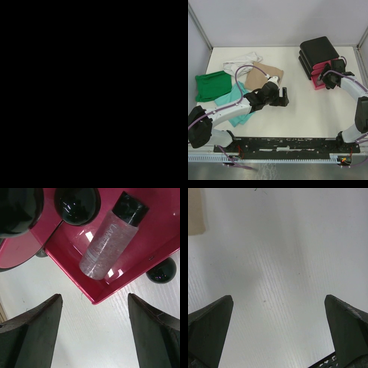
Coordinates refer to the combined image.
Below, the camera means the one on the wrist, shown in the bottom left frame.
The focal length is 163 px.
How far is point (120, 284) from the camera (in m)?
0.186
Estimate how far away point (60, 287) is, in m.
0.261
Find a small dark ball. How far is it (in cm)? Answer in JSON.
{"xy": [161, 271], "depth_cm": 16.5}
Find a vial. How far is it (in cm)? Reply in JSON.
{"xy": [107, 238], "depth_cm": 13.8}
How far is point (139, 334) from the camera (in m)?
0.109
